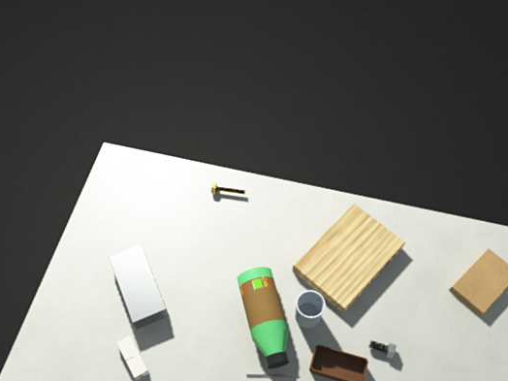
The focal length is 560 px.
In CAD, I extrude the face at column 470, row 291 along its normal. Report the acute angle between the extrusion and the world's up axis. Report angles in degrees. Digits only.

0

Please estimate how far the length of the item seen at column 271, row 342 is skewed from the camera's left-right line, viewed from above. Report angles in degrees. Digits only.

76

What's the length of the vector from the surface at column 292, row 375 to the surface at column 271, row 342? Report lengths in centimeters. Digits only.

6.1

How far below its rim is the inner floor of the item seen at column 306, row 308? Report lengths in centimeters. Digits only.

4.5

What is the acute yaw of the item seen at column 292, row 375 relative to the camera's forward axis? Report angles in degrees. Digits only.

89

